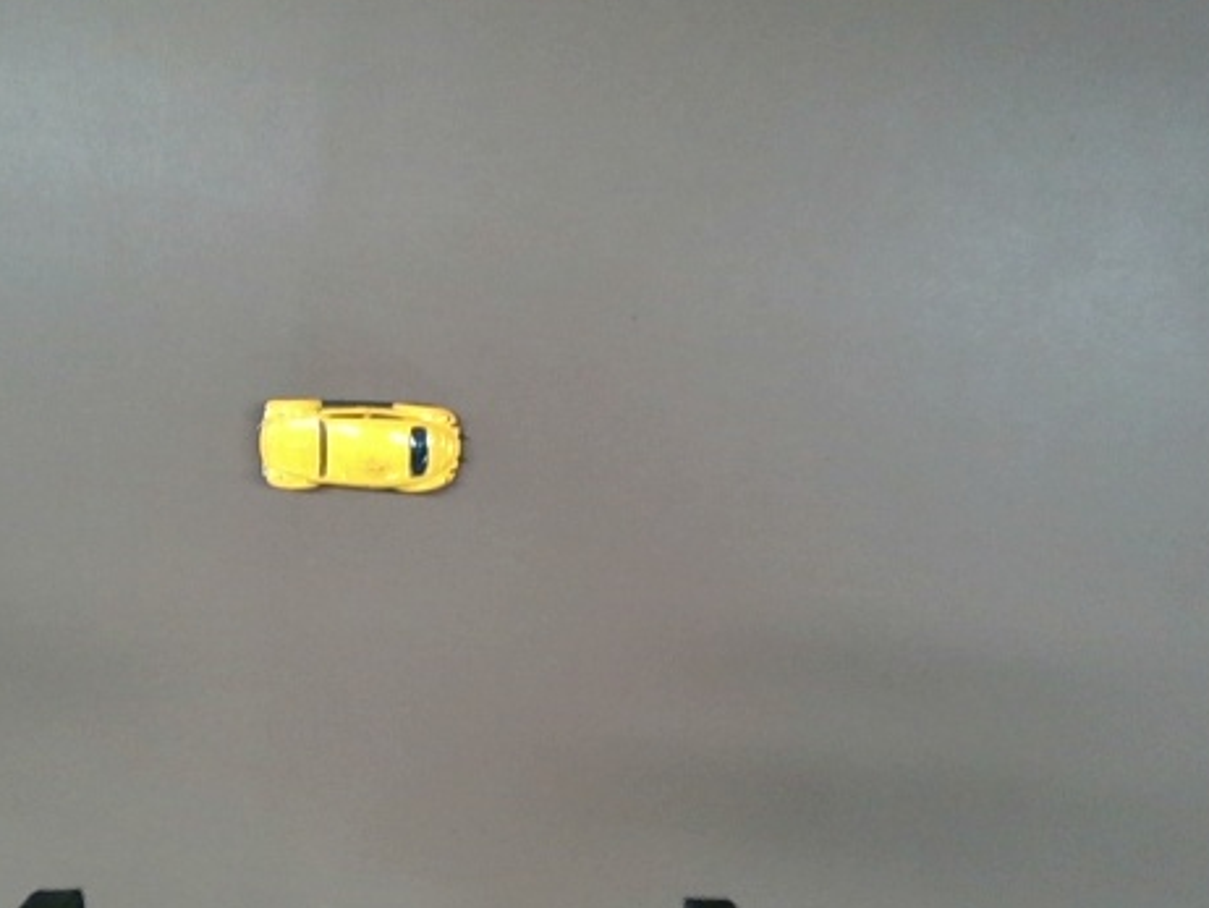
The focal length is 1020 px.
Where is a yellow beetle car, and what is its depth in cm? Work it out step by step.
Location: (357, 443)
Opposite edges: (259, 442), (458, 449)
Apparent size = sqrt((458 - 259)**2 + (449 - 442)**2) = 199 px
Physical size ~ 10.5 cm
Distance = focal length * physical size / apparent size = 1020 * 10.5 / 199 = 53.8 cm
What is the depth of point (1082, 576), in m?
0.552
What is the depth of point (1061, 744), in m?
0.572
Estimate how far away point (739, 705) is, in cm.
57.5
